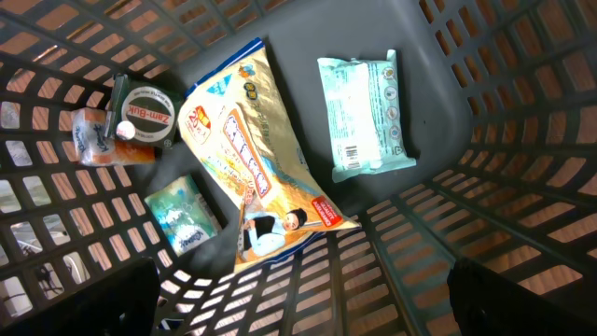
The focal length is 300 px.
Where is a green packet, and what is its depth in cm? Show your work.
Pixel: (359, 82)
Opposite edges: (360, 61), (374, 174)
Size in pixels = sqrt((374 - 360)^2 + (174 - 61)^2) = 114 px
Actual size: about 11.2 cm
Depth = focal length * actual size / size in pixels = 300 * 11.2 / 114 = 29.5 cm
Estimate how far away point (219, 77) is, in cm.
30.6
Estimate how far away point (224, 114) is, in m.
0.290
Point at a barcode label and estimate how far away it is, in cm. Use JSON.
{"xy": [351, 153], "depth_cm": 30.5}
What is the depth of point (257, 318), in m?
0.216
